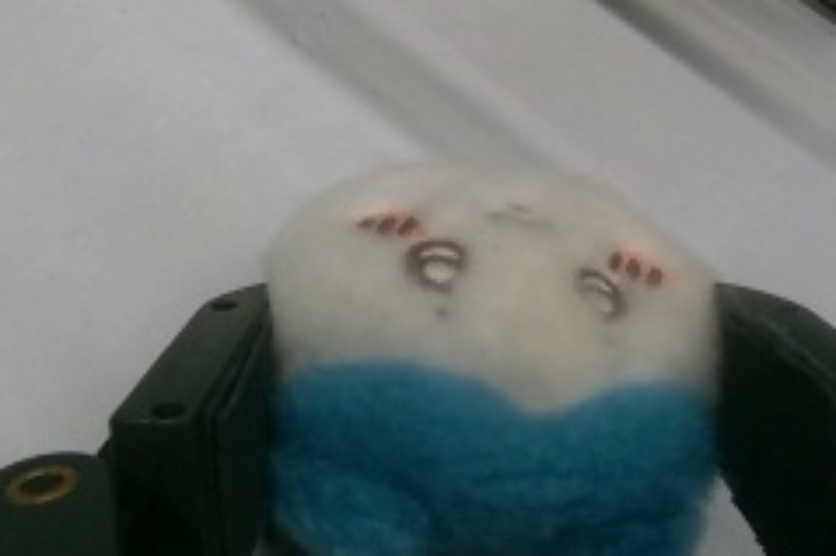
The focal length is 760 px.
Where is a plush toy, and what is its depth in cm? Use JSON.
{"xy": [494, 309], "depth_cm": 8.1}
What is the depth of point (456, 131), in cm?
15.0
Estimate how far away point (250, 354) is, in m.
0.081
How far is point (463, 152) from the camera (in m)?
0.148
